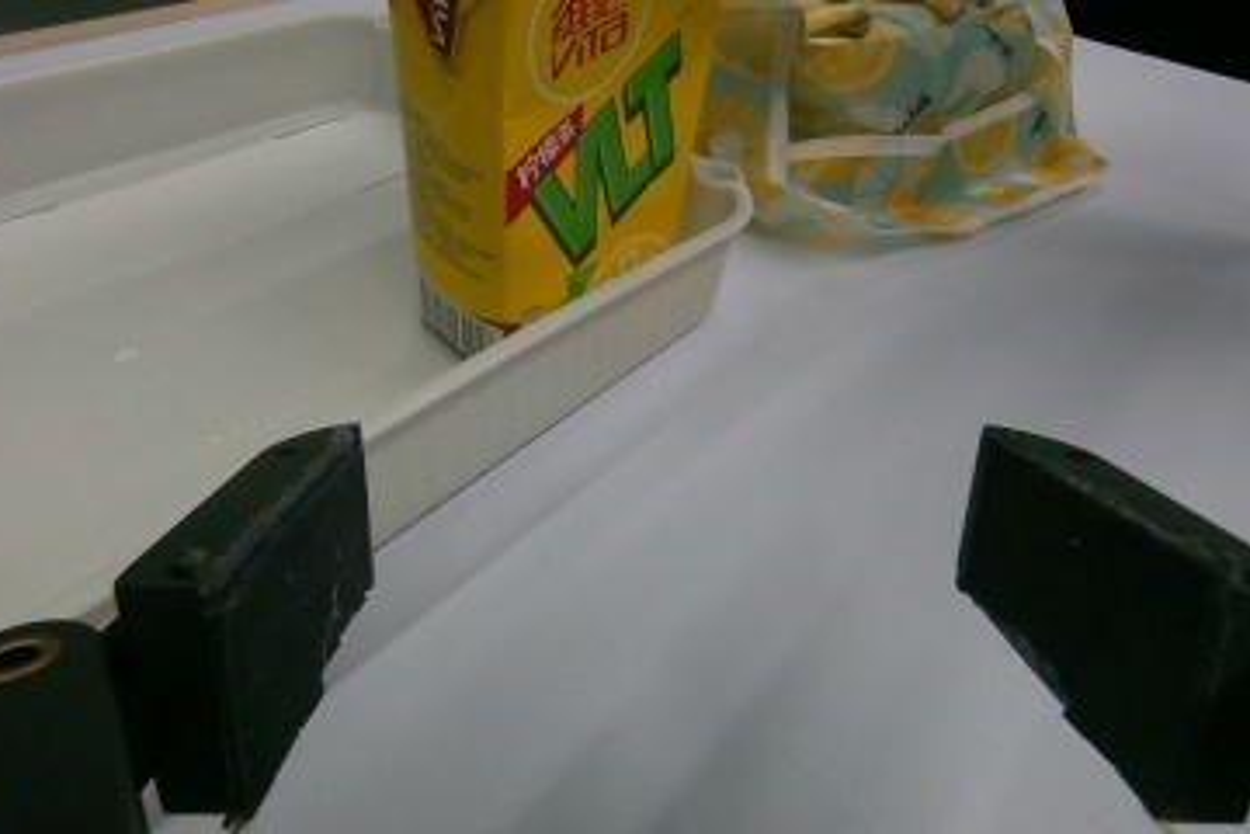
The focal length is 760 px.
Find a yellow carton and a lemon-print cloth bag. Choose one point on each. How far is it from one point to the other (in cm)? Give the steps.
Yellow carton: at (553, 85), depth ≈ 16.3 cm
Lemon-print cloth bag: at (890, 116), depth ≈ 28.1 cm
Difference across the image ≈ 12.5 cm
Depth difference = 28.1 - 16.3 = 11.8 cm
Distance = sqrt(difference across the image^2 + depth difference^2) = sqrt(12.5^2 + 11.8^2) = 17.2 cm
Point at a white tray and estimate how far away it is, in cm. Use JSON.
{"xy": [144, 272], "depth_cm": 23.5}
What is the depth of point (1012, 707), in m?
0.159
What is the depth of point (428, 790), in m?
0.139
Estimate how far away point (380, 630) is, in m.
0.160
